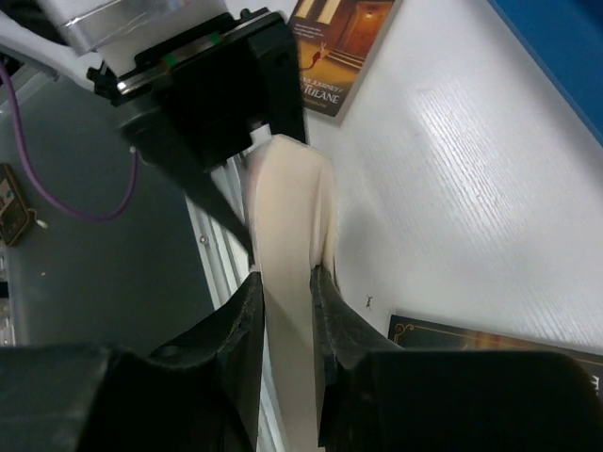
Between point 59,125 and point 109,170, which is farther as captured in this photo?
point 59,125

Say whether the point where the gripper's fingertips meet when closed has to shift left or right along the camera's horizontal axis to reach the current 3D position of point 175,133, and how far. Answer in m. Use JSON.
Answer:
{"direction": "left", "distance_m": 0.055}

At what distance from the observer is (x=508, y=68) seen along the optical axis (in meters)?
0.366

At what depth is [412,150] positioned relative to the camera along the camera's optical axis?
394 millimetres

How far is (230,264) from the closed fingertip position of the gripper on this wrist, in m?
0.330

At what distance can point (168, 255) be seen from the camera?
510mm

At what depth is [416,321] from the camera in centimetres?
35.1

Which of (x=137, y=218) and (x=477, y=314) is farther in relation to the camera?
(x=137, y=218)

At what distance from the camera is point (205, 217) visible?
0.491 metres

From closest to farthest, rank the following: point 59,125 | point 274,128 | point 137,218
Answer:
point 274,128 < point 137,218 < point 59,125

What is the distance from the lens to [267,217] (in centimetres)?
14.7

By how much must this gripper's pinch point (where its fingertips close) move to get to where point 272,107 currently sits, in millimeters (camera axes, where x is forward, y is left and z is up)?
(41, 10, 81)

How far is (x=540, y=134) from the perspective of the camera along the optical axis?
0.347 meters

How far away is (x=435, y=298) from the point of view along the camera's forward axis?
364 millimetres

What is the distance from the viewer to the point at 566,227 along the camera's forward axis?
328 mm

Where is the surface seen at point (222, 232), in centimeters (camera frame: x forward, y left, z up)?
(47.9, 10.3, -0.5)

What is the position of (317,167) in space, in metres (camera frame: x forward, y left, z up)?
(0.155, -0.006, 0.025)

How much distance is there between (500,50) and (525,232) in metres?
0.186

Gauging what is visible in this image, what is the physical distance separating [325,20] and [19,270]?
649 mm

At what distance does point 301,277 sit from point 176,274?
38.9 centimetres

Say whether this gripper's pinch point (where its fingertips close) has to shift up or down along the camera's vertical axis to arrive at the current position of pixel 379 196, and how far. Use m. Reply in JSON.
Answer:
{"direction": "up", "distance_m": 0.054}

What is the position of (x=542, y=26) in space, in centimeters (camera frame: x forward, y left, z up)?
(35.0, -22.7, 19.2)

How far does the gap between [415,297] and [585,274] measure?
14.5cm

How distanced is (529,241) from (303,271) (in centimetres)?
27.9

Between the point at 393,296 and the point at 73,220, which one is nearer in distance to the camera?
the point at 393,296

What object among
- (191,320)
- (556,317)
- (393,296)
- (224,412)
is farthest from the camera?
(191,320)

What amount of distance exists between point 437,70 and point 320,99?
130 millimetres
